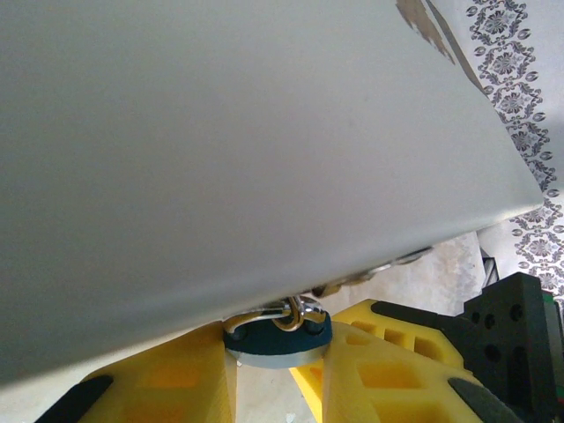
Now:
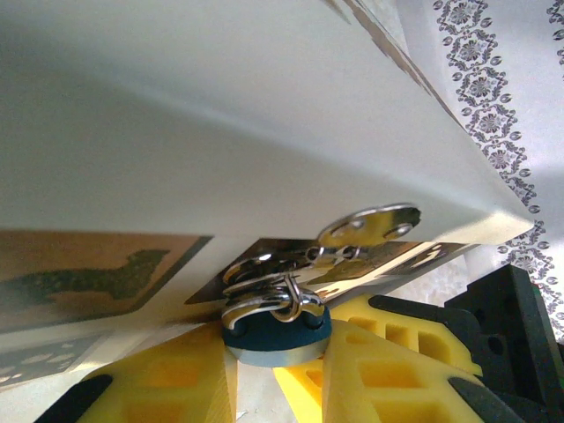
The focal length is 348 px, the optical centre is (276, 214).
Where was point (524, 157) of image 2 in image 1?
[540, 99]
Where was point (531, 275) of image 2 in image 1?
[538, 224]
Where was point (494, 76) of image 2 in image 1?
[513, 8]
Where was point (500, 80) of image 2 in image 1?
[519, 13]
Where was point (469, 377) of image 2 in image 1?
on the gripper
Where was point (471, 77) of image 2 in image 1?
[487, 12]
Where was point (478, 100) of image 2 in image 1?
[493, 37]
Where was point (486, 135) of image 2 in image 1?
[500, 77]
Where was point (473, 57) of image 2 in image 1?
out of view
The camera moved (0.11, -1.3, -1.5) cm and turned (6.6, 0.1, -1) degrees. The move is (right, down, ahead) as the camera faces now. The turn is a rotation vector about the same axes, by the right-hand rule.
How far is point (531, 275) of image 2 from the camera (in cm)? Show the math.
Same point in image 1: (538, 224)
Lens distortion: small
With the camera's turn undone = (538, 224) rotated by (-6.6, -0.1, 1) degrees = (539, 269)
Parallax in x = 539 - 531 = 8 px, too small to triangulate
Estimated depth ≈ 55.9 cm
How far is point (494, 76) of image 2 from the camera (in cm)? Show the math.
Same point in image 1: (513, 8)
Lens distortion: small
With the camera's turn undone = (513, 8) rotated by (-6.6, -0.1, 1) degrees = (502, 63)
Parallax in y = 63 - 76 = -13 px
Pixels from centre = 63 - 214 = -151 px
Depth = (focal length · move down - pixels from centre · move ahead) / parallax = (348 · (-1.3) - (-151) · (-1.5)) / (-13) = (-452.4 - 226.5) / (-13) = -678.9 / (-13) = 52.2 cm
